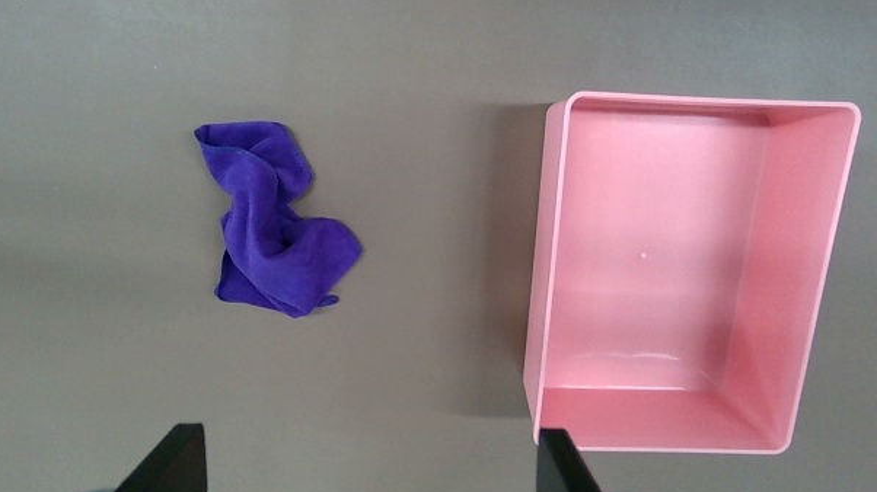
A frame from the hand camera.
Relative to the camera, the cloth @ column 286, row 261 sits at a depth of 0.509 m.
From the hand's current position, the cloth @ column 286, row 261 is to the left.
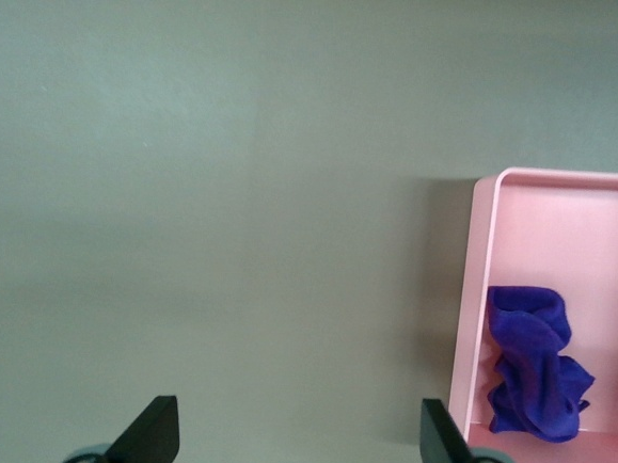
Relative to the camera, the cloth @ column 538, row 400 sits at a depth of 0.435 m.
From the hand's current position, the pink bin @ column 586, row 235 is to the right.
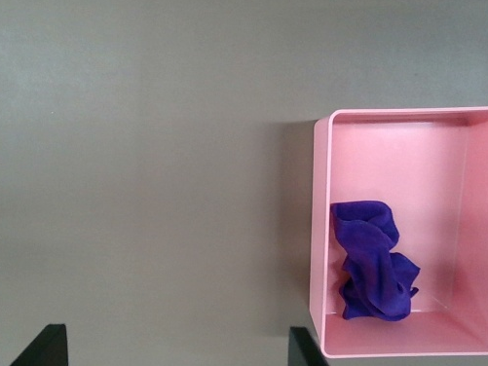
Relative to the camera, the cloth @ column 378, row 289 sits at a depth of 0.511 m.
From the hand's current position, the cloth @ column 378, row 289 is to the right.
